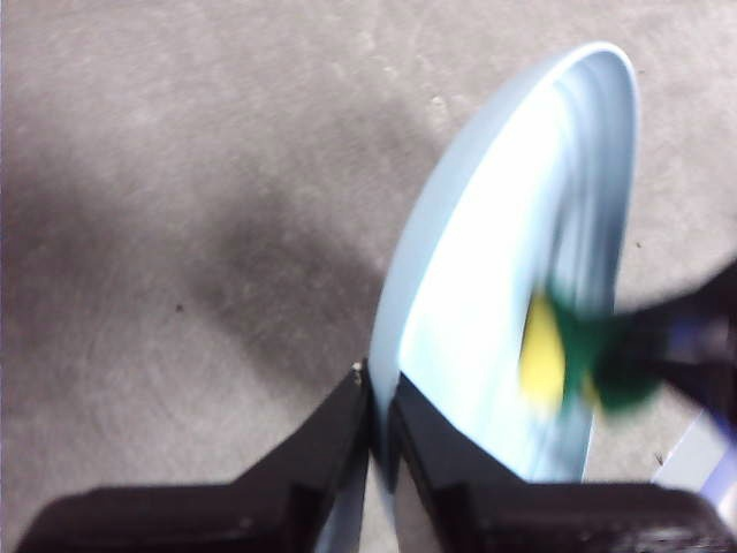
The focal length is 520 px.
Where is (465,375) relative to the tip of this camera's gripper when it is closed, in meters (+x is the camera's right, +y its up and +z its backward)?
(0.027, -0.003, -0.025)

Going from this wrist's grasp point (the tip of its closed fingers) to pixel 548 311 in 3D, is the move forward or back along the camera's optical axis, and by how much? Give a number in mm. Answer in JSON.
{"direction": "forward", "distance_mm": 49}

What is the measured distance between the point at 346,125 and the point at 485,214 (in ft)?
0.47

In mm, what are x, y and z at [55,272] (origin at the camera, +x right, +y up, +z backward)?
(-122, 2, -200)

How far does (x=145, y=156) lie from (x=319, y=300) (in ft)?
0.32

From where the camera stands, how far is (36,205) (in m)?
0.20

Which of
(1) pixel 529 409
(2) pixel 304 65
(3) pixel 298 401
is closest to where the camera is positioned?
(1) pixel 529 409

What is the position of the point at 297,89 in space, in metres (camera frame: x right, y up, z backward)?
(-0.040, 0.095, -0.265)

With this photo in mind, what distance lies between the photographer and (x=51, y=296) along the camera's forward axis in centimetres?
19.7

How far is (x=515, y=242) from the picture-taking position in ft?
0.54

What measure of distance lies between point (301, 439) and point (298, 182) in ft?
0.58

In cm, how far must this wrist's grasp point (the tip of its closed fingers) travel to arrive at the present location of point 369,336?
11.6

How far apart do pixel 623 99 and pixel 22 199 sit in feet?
0.72

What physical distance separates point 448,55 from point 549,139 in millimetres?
181

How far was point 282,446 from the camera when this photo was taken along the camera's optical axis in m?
0.09

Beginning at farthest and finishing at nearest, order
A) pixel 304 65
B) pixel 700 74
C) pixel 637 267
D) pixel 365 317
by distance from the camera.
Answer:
pixel 700 74
pixel 637 267
pixel 304 65
pixel 365 317

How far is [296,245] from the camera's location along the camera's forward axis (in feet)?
0.80

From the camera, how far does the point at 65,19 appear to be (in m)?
0.22

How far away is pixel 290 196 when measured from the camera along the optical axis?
24.9cm

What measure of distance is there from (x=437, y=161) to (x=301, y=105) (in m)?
0.08

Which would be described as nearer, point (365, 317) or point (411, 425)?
point (411, 425)

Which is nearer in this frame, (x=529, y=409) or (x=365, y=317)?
(x=529, y=409)

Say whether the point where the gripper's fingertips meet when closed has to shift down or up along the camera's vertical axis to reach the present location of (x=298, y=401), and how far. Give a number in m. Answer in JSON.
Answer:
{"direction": "down", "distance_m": 0.027}

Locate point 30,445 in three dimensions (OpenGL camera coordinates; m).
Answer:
(-0.122, -0.059, -0.184)

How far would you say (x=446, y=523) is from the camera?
66 mm

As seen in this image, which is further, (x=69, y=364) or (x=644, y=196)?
(x=644, y=196)

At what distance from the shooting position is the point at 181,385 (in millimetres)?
209
